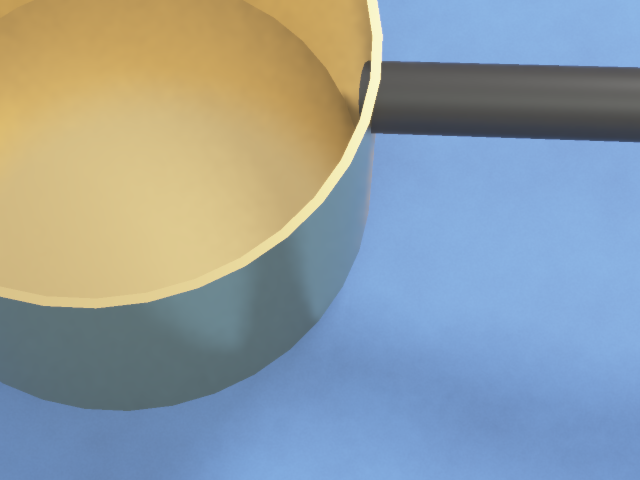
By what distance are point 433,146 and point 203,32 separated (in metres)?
0.091

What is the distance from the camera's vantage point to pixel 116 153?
697 millimetres

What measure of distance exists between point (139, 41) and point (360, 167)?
0.134 metres

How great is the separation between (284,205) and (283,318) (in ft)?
0.197

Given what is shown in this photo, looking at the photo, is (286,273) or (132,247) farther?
(132,247)

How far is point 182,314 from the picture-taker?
0.592 metres

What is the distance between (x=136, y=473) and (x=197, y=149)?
116 mm

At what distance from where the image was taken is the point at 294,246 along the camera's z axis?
1.953ft

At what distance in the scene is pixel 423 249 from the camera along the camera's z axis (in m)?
0.685

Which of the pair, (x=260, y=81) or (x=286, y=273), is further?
(x=260, y=81)

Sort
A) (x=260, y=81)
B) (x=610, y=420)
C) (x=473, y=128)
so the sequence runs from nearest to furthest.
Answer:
(x=473, y=128), (x=610, y=420), (x=260, y=81)

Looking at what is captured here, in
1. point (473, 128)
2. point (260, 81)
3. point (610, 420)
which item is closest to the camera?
point (473, 128)

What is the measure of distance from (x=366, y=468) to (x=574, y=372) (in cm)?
7.6

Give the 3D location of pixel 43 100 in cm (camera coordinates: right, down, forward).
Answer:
(-9.6, -4.8, 70.5)

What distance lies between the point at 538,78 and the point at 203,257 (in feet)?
0.474

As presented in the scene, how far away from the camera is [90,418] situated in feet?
2.172

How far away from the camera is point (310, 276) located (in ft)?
2.069

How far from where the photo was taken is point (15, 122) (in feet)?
2.303

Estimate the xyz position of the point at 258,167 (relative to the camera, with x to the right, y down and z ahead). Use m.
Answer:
(-0.021, -0.025, 0.694)

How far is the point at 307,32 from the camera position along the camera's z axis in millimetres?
705

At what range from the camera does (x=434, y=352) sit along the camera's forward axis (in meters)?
0.670

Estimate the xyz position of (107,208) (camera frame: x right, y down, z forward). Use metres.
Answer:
(-0.072, -0.011, 0.688)
